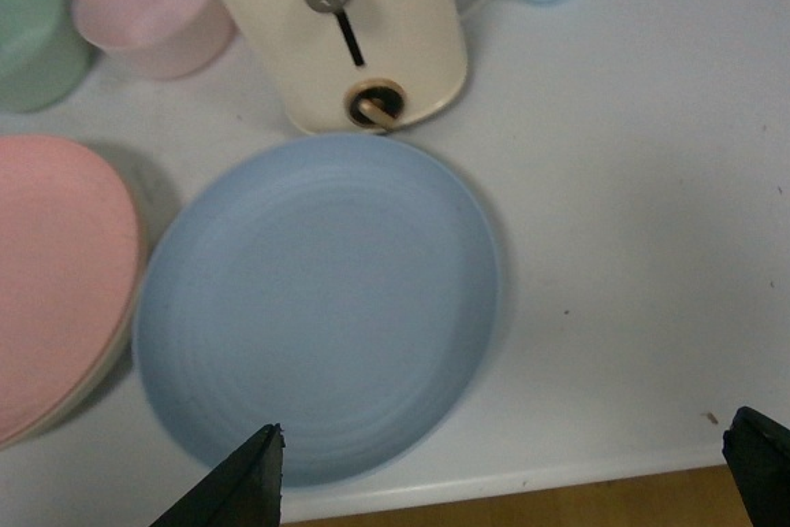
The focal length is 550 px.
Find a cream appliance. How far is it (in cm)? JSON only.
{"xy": [360, 49], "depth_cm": 30.2}
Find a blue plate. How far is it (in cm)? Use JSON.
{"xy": [320, 296], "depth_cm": 34.1}
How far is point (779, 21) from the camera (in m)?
0.371
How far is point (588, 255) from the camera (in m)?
0.329
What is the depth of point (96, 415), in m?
0.336
